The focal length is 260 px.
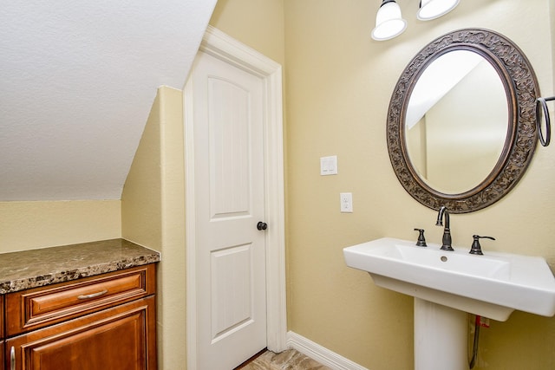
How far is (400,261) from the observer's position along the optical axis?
3.20 ft

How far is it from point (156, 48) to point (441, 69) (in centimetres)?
136

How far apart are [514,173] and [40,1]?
6.26 ft

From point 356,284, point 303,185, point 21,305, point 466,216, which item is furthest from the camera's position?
point 303,185

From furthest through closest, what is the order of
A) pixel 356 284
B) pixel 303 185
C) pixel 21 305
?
pixel 303 185 > pixel 356 284 > pixel 21 305

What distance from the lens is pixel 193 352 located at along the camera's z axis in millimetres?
1396

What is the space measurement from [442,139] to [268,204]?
113cm

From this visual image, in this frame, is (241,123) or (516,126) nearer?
(516,126)

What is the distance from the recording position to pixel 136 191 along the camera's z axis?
1.46 metres

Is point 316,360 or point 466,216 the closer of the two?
point 466,216

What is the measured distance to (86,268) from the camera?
105 centimetres

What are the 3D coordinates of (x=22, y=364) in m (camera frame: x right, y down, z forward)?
(-0.92, 0.65, 0.93)

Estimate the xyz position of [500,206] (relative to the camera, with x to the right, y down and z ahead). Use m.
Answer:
(0.95, 0.09, 1.09)

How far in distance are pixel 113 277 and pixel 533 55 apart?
1.98 meters

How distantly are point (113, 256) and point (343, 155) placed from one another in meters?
1.37

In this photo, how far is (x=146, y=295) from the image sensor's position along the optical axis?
1243mm

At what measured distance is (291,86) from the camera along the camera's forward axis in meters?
1.91

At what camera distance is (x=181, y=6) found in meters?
1.13

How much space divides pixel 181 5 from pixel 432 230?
1.56m

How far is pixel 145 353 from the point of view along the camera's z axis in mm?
1228

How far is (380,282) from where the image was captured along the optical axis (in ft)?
3.68

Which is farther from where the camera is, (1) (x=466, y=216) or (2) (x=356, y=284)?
(2) (x=356, y=284)

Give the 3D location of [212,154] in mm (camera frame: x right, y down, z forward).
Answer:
(-401, -188, 1591)
